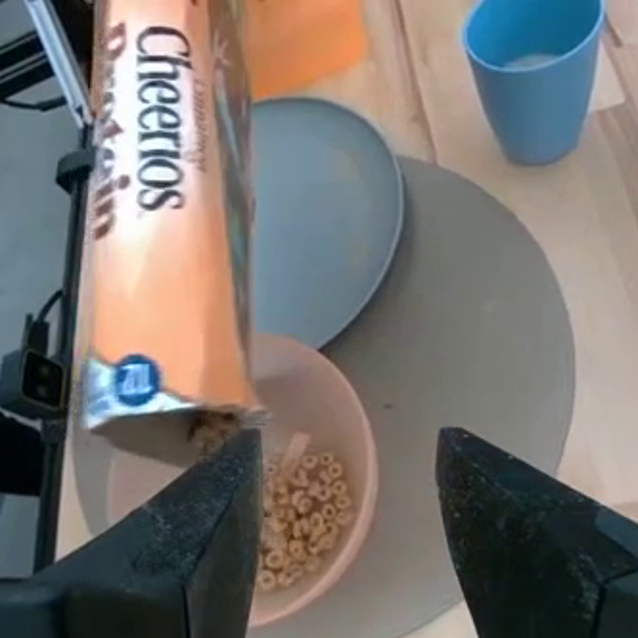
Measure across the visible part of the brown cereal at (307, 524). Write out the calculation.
True size ≈ 7.8 cm
Edges: (303, 577), (313, 451)
Size in pixels = √((313 - 303)² + (577 - 451)²) = 126 px
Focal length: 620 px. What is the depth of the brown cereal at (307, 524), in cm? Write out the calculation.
Distance = focal length · true size / size in pixels = 620 · 7.8 / 126 = 38.4 cm
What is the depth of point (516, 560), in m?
0.08
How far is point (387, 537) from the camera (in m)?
0.38
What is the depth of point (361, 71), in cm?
54.3
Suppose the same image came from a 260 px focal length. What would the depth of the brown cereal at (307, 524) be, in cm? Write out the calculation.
Distance = focal length · true size / size in pixels = 260 · 7.8 / 126 = 16.1 cm
